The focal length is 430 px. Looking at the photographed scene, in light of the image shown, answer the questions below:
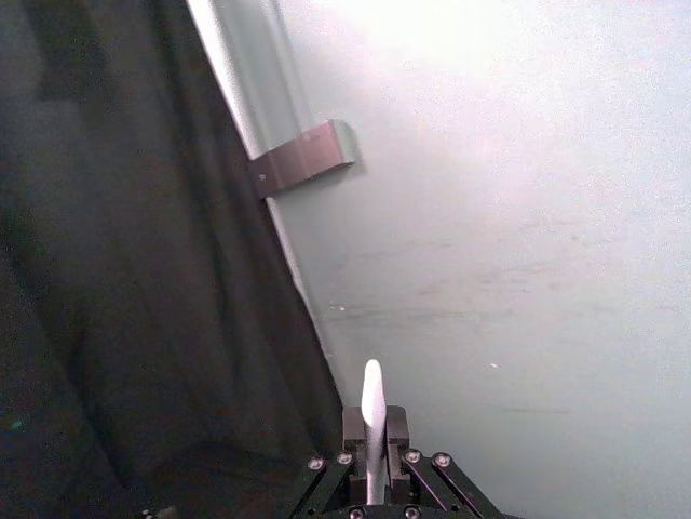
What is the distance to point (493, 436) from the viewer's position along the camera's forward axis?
825mm

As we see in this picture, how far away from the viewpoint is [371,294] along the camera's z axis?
0.912 metres

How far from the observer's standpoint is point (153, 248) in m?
0.890

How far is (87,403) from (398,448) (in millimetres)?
871

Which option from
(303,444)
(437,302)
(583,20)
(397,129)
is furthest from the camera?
(303,444)

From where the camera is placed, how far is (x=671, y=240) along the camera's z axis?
0.574 metres

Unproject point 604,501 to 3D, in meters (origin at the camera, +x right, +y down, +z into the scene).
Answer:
(0.450, 0.418, 0.732)

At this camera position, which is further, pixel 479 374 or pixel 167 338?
pixel 167 338

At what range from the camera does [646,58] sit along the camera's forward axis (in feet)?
1.758

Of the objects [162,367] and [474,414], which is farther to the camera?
[162,367]

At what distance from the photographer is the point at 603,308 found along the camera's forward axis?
0.648 meters

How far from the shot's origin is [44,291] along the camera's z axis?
2.538ft

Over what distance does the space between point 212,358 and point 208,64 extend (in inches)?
25.97

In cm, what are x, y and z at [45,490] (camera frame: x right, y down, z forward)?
(-54.0, 41.5, 76.1)

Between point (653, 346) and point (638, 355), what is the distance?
1.00 inches

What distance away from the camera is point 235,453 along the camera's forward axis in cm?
84.6

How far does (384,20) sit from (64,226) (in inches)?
27.26

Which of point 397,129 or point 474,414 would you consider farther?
point 474,414

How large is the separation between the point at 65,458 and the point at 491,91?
38.78 inches

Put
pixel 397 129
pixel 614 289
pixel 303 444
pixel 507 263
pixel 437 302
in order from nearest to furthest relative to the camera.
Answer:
pixel 614 289
pixel 507 263
pixel 397 129
pixel 437 302
pixel 303 444

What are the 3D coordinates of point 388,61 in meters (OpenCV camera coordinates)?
(0.075, -0.346, 0.735)

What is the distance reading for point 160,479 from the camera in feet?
2.730

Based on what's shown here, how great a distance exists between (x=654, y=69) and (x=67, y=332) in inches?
40.29
